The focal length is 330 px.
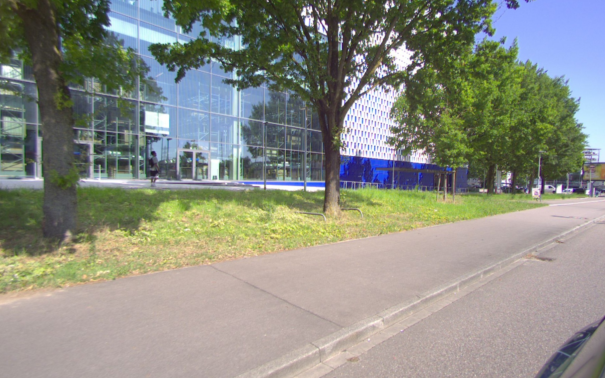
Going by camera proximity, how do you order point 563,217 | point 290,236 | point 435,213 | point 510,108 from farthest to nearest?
point 510,108, point 563,217, point 435,213, point 290,236

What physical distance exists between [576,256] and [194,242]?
8.38m

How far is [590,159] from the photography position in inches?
2316

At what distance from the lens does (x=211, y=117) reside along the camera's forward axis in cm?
2596

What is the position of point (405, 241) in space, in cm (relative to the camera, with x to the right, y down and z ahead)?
(247, 121, 792)

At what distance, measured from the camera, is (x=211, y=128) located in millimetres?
25887

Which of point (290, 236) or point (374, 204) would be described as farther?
point (374, 204)

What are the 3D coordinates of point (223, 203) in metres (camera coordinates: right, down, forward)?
(-2.72, 0.49, 11.37)

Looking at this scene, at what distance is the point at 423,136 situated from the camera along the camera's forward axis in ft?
111

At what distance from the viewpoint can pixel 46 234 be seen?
5933 mm

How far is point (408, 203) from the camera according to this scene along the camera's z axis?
1595 centimetres

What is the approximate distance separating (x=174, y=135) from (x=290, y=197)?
13487 mm

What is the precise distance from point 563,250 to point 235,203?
9.44 meters

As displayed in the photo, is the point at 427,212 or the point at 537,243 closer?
the point at 537,243

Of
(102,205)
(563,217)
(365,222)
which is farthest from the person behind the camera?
(563,217)

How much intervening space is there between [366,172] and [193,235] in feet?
117

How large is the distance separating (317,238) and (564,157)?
49.1m

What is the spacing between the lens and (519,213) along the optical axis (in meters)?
16.2

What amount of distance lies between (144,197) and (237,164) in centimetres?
1709

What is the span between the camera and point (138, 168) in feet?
72.6

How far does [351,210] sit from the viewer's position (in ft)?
44.6

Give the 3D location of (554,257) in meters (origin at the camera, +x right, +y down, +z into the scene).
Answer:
(5.62, 1.47, 7.37)
